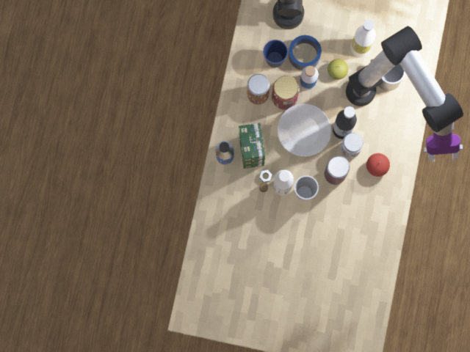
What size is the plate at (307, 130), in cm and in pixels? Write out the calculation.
Actual span ≈ 15.9 cm
Opposite edges: (277, 130), (330, 130)
Apparent span = 330 - 277 = 53 px
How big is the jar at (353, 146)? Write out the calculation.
Actual span ≈ 6.0 cm
Opposite edges: (342, 141), (361, 150)
Apparent span = sqrt((361 - 342)^2 + (150 - 141)^2) = 21 px
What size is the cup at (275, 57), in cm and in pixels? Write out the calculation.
Actual span ≈ 8.5 cm
Opposite edges: (275, 39), (275, 67)
Apparent span = 67 - 39 = 28 px
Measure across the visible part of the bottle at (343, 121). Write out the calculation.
Actual span ≈ 5.9 cm
Opposite edges: (335, 118), (354, 126)
Apparent span = sqrt((354 - 335)^2 + (126 - 118)^2) = 21 px
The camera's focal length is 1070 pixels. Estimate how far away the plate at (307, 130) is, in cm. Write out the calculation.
Depth = focal length * actual span / apparent span = 1070 * 15.9 / 53 = 321.0 cm
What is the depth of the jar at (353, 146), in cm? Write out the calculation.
Depth = focal length * actual span / apparent span = 1070 * 6.0 / 21 = 305.7 cm
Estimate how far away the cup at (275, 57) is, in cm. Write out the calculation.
Depth = focal length * actual span / apparent span = 1070 * 8.5 / 28 = 324.8 cm
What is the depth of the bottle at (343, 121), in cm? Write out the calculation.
Depth = focal length * actual span / apparent span = 1070 * 5.9 / 21 = 300.6 cm
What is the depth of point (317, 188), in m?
3.100
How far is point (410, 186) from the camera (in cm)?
320.8
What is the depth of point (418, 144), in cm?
323.0
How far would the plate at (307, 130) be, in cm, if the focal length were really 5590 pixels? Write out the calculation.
Depth = focal length * actual span / apparent span = 5590 * 15.9 / 53 = 1677.0 cm
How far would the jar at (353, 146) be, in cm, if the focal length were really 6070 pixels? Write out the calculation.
Depth = focal length * actual span / apparent span = 6070 * 6.0 / 21 = 1734.3 cm
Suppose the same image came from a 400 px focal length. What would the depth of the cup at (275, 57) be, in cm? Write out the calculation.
Depth = focal length * actual span / apparent span = 400 * 8.5 / 28 = 121.4 cm
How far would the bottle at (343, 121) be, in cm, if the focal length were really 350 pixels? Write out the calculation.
Depth = focal length * actual span / apparent span = 350 * 5.9 / 21 = 98.3 cm
